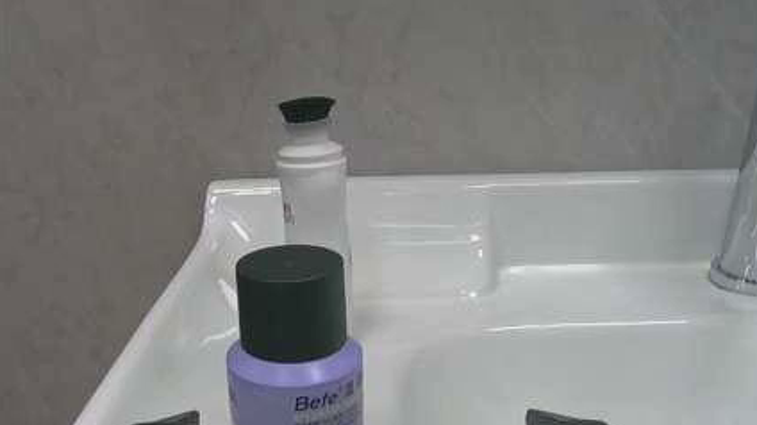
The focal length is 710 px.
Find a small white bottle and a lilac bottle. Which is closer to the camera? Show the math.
Small white bottle: pixel (311, 159), depth ~ 38.7 cm
Lilac bottle: pixel (295, 359), depth ~ 20.1 cm
Comparison: 20.1 < 38.7
Answer: lilac bottle
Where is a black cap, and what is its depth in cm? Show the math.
Position in the image: (291, 284)
Endpoints: (237, 306), (343, 300)
Apparent span = sqrt((343 - 237)**2 + (306 - 300)**2) = 106 px
True span ~ 3.0 cm
Distance from the camera = focal length * true span / apparent span = 710 * 3.0 / 106 = 20.1 cm
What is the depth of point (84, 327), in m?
0.615
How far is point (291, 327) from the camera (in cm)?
19.8
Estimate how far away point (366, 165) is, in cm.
55.4
